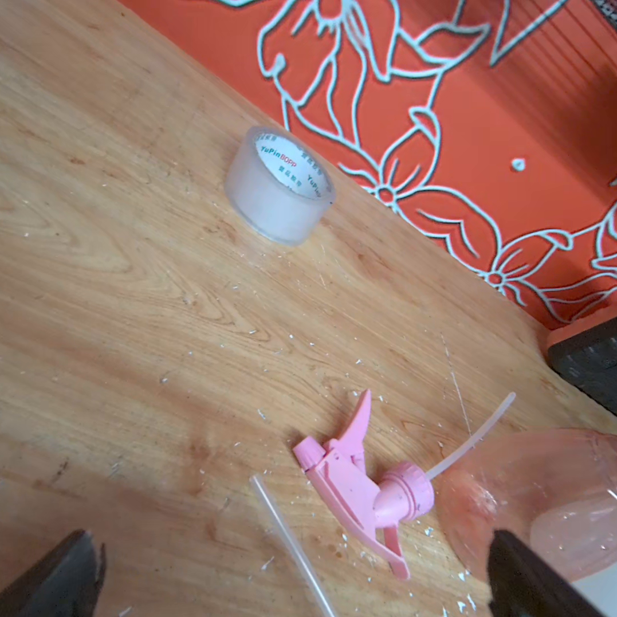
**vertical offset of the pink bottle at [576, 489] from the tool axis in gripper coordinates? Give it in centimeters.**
Down by 8 centimeters

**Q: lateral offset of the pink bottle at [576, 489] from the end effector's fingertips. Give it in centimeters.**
Right by 16 centimeters

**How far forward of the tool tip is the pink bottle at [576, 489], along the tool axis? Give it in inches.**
4 inches

